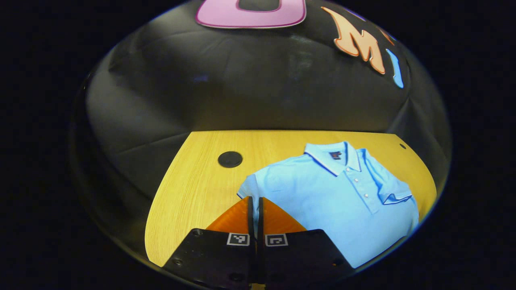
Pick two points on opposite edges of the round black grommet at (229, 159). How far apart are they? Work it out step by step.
Physical span: about 5.3 cm
Opposite edges: (217, 159), (242, 159)
Apparent span = 242 - 217 = 25 px
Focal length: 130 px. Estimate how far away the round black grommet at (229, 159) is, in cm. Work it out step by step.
Depth = focal length * physical span / apparent span = 130 * 5.3 / 25 = 27.6 cm
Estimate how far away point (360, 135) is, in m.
0.374
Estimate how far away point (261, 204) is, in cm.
12.1
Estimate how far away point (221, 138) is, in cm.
32.6
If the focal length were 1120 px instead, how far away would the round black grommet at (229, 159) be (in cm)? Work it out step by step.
Depth = focal length * physical span / apparent span = 1120 * 5.3 / 25 = 237.4 cm
